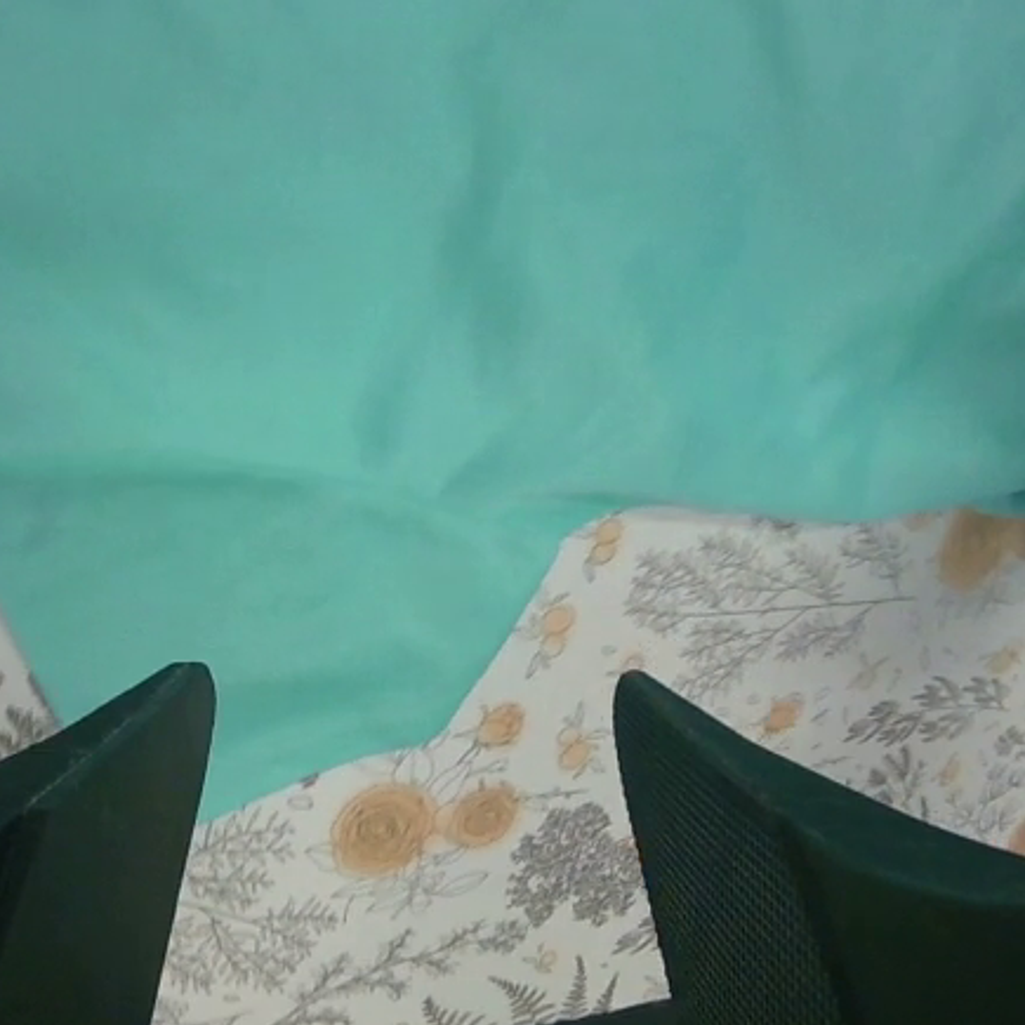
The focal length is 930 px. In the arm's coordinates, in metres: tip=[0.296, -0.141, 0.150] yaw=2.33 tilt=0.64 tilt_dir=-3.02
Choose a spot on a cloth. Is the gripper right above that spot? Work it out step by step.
Cloth: at (397, 293)
Going straight down, the gripper lands at: (216, 477)
Gap right in the picture ≈ 0.055 m
Gap up in the picture ≈ 0.050 m
Picture right, in the arm's axes = (cos(yaw), sin(yaw)) = (cos(2.33), sin(2.33)) = (-0.688, 0.725)
Picture up, in the arm's axes = (-sin(yaw), cos(yaw)) = (-0.725, -0.688)
Move = gap right · picture right + gap up · picture up = 0.055 · (-0.688, 0.725) + 0.050 · (-0.725, -0.688) = (-0.074, 0.005) m
New position = tip + move = (0.296, -0.141) + (-0.074, 0.005) = (0.222, -0.136) m
Length of the move = √((-0.074)² + 0.005²) = 0.074 m
Lined up (within 0.02 m)? 0.074 ≥ 0.02, so no
